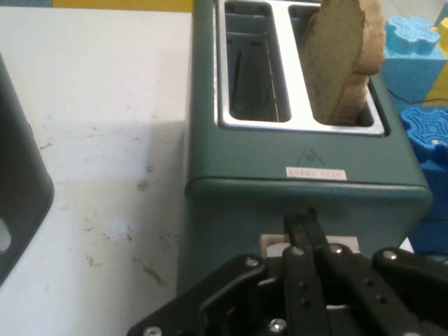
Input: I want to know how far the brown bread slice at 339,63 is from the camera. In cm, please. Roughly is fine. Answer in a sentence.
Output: Seen from the camera, the brown bread slice at 339,63 lies at a depth of 26cm.
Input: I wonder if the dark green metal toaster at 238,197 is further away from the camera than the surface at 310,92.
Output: Nope.
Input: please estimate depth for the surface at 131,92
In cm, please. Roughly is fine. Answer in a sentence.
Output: From where the picture was taken, the surface at 131,92 is about 48cm away.
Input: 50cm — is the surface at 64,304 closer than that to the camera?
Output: Yep.
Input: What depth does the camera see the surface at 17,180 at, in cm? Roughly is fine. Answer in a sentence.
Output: The estimated depth of the surface at 17,180 from the camera is 31cm.
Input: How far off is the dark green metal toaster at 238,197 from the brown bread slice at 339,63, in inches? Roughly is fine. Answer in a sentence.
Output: The distance from the brown bread slice at 339,63 to the dark green metal toaster at 238,197 is 5in.
